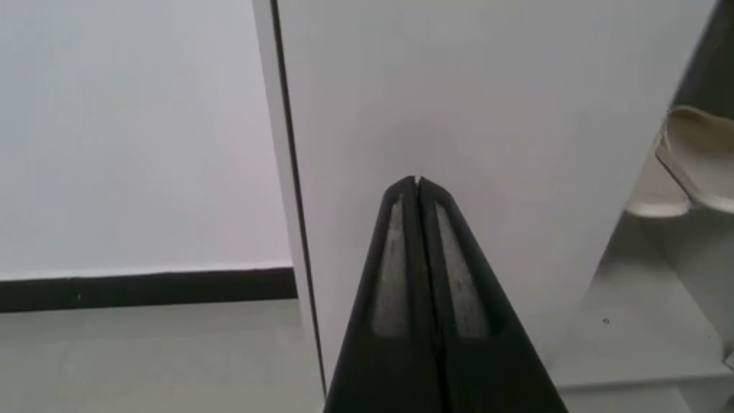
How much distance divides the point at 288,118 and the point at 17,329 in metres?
0.76

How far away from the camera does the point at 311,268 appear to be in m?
0.34

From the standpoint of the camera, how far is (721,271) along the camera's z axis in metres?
0.56

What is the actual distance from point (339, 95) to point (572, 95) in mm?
138

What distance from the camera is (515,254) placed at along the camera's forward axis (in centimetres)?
36.1

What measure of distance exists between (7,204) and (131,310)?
0.24m

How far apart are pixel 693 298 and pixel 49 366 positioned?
36.59 inches

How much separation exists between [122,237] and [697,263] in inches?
31.73

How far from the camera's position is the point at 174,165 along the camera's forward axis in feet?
2.08

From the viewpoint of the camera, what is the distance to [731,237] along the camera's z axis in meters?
0.55

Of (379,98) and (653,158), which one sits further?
(653,158)

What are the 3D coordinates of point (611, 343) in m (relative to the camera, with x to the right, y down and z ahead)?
(0.303, 0.169, 0.571)

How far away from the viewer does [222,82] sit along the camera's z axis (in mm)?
563

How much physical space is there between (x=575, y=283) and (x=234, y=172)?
45.0 cm

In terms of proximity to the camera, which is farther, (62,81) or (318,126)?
(62,81)

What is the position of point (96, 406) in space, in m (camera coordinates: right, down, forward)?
(-0.382, 0.283, 0.669)

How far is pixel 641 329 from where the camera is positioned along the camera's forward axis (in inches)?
23.05

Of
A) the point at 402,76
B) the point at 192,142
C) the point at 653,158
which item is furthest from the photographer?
the point at 192,142

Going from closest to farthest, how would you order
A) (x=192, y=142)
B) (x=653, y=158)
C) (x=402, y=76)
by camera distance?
(x=402, y=76), (x=653, y=158), (x=192, y=142)

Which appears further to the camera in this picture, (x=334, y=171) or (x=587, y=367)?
(x=587, y=367)

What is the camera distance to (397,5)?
23.5 centimetres

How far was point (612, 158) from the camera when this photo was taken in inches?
12.17

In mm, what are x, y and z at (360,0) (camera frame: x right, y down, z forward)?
(-3, -101, 232)
